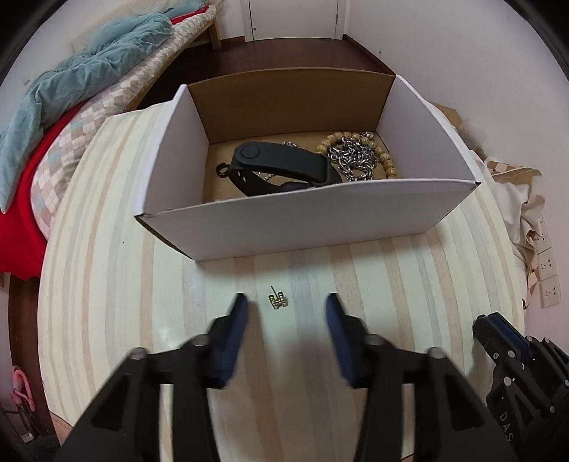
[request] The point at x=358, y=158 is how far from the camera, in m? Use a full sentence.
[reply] The camera sees the point at x=358, y=158 at a depth of 0.171 meters.
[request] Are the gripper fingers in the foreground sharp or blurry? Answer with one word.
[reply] Blurry
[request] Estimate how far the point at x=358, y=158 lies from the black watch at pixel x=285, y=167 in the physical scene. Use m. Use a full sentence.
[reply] The distance of the black watch at pixel x=285, y=167 from the point at x=358, y=158 is about 0.094 meters.
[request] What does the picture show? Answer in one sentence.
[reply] A tiny metallic piece lies on a striped wooden surface in front of an open white box holding a black band and some jewellery, with dark gripper fingers in the foreground.
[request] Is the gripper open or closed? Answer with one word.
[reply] Open
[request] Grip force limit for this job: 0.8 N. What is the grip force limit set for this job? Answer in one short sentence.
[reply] The grip force limit is 0.8 N.
